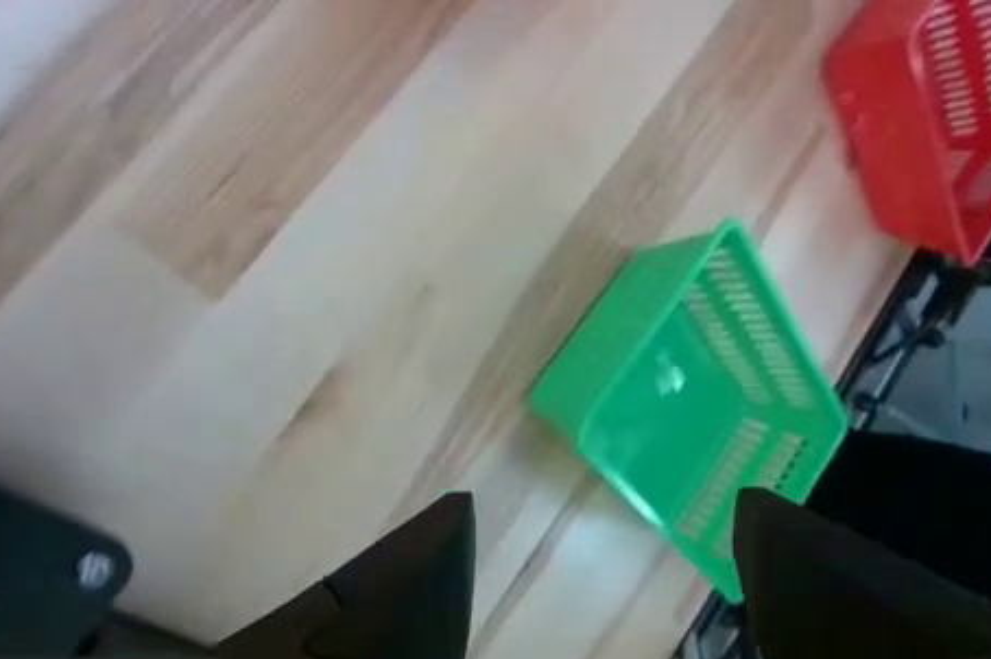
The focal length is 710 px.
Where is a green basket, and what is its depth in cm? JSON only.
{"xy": [686, 391], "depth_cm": 36.8}
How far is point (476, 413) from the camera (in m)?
0.295
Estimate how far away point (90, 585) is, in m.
0.198
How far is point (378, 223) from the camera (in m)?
0.251
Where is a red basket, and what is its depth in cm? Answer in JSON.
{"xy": [972, 116], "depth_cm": 44.7}
